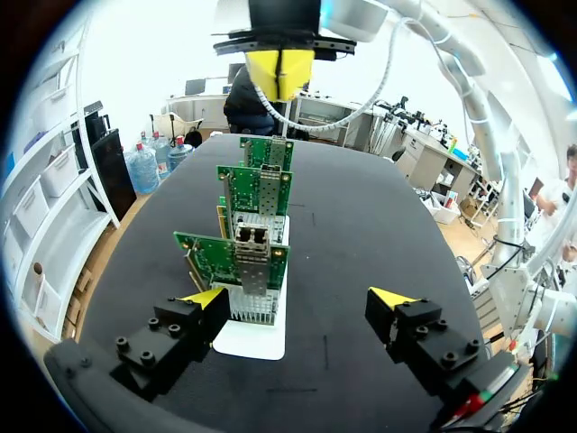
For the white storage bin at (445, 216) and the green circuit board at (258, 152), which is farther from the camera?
The white storage bin.
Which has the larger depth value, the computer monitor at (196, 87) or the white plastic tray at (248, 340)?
The computer monitor.
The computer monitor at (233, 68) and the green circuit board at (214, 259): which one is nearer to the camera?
The green circuit board.
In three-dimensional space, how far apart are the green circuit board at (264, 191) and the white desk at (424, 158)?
78.2 inches.
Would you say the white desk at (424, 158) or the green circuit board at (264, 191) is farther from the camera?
The white desk.
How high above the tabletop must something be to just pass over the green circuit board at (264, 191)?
5.9 inches.
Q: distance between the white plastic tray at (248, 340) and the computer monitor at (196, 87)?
111.6 inches.
